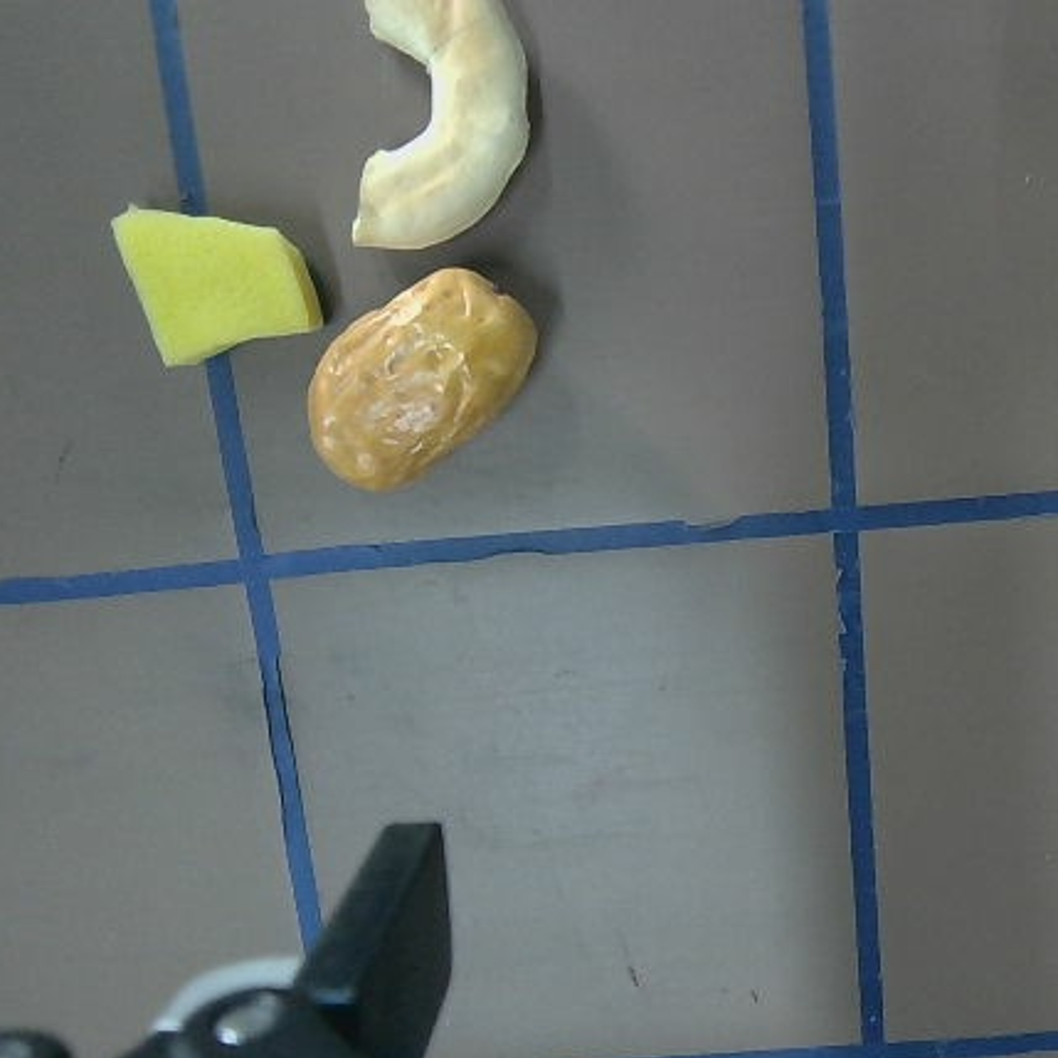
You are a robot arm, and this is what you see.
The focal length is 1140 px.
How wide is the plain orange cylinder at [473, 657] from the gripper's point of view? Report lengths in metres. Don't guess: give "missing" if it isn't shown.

missing

